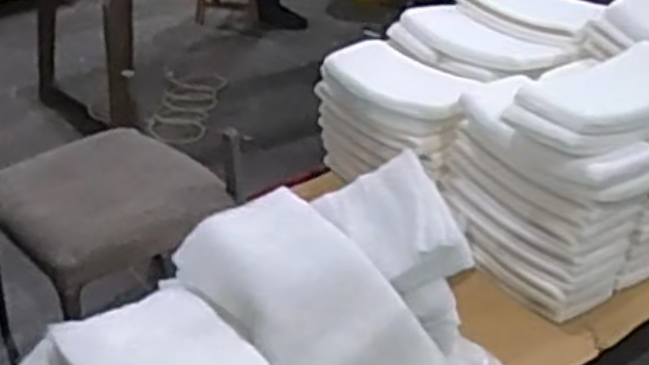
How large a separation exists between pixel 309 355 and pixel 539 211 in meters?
0.815

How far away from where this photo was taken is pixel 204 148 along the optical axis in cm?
284.9

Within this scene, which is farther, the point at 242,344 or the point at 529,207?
the point at 529,207

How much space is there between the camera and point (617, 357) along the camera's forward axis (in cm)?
201.7

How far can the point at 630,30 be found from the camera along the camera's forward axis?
215.4cm

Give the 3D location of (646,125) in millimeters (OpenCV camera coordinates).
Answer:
(696, -121, 1925)

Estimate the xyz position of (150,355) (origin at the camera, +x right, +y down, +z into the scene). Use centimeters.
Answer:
(-27.4, 27.4, 134.6)

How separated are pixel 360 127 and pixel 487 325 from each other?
62.4 centimetres

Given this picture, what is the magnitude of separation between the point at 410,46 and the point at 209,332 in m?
1.328

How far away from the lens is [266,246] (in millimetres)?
1547

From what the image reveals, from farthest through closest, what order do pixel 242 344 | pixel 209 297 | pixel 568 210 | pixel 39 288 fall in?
pixel 39 288
pixel 568 210
pixel 209 297
pixel 242 344

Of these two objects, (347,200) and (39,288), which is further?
(39,288)

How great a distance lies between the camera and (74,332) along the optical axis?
1.433 m

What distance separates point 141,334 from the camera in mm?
1395

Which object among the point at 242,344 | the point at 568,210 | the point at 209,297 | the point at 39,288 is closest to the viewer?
the point at 242,344

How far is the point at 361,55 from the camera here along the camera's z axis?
2391mm

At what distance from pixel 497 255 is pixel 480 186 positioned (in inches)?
6.78

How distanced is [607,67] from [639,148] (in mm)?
349

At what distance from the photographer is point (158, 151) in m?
1.968

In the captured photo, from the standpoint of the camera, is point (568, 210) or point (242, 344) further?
point (568, 210)

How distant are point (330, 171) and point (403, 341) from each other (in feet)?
3.608

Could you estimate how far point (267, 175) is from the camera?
2.642 m

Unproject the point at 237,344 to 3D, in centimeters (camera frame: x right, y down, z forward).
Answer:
(-13.8, 25.7, 135.8)
